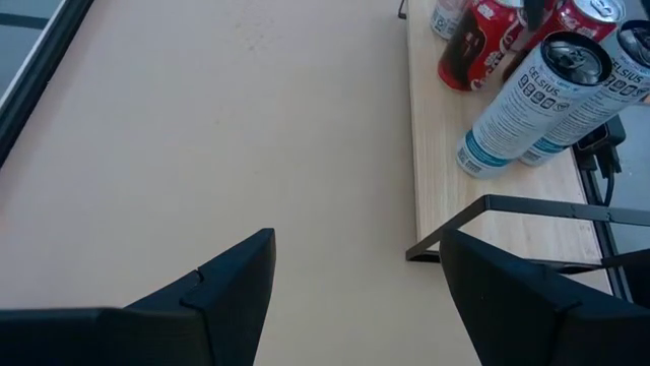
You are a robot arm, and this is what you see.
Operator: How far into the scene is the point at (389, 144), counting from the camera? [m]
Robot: Approximately 0.459 metres.
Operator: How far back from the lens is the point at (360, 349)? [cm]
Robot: The point at (360, 349) sits about 34.5 centimetres away.
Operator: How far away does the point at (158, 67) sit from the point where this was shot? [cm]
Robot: It's roughly 48.3 centimetres from the lens.
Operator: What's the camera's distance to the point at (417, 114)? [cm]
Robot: 42.5 centimetres or so.
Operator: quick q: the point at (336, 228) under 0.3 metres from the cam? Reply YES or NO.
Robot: NO
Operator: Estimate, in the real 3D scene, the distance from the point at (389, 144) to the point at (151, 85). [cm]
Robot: Looks like 35.0 centimetres.
